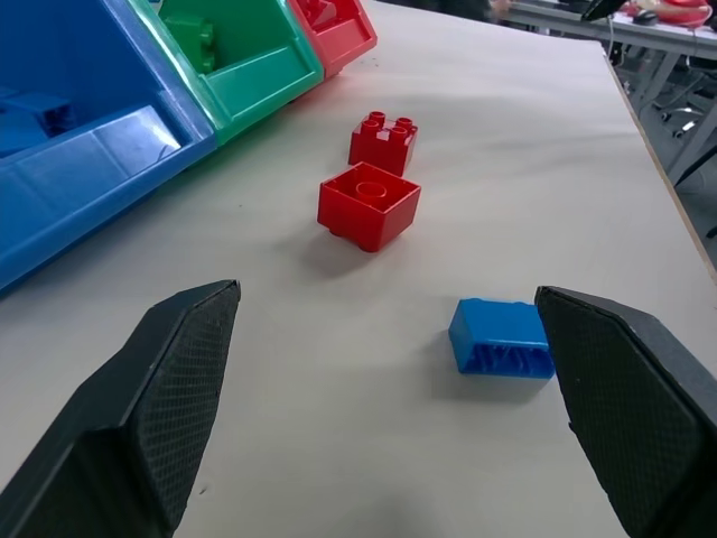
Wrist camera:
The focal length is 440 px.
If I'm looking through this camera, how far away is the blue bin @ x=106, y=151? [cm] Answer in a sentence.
The estimated depth of the blue bin @ x=106, y=151 from the camera is 14.7 cm.
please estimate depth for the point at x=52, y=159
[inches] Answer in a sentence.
The point at x=52, y=159 appears at a camera distance of 5.2 in.
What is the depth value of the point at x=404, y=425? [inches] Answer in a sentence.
The point at x=404, y=425 is at a depth of 5.1 in.
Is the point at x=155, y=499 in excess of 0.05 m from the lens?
Yep.
